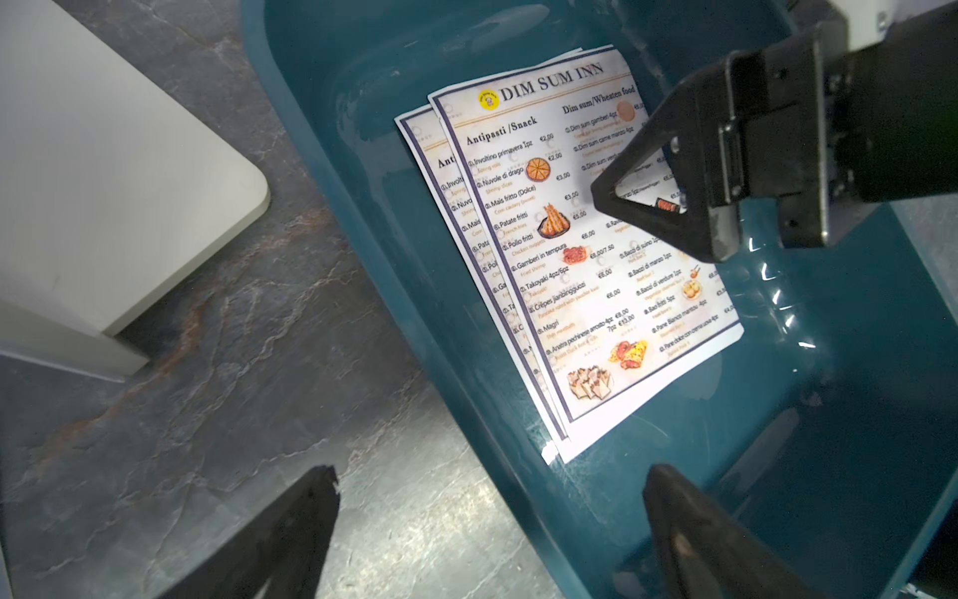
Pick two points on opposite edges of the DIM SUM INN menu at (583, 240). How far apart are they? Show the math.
Real size ≈ 21.1 cm
Edges: (502, 73), (657, 392)
Size in pixels = √((657 - 502)² + (392 - 73)²) = 355 px
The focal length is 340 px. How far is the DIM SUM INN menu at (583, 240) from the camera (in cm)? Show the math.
Distance = focal length · real size / size in pixels = 340 · 21.1 / 355 = 20.2 cm
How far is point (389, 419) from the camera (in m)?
0.18
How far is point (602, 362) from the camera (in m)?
0.20
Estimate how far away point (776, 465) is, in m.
0.21
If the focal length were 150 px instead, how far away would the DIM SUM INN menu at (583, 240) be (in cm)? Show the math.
Distance = focal length · real size / size in pixels = 150 · 21.1 / 355 = 8.9 cm
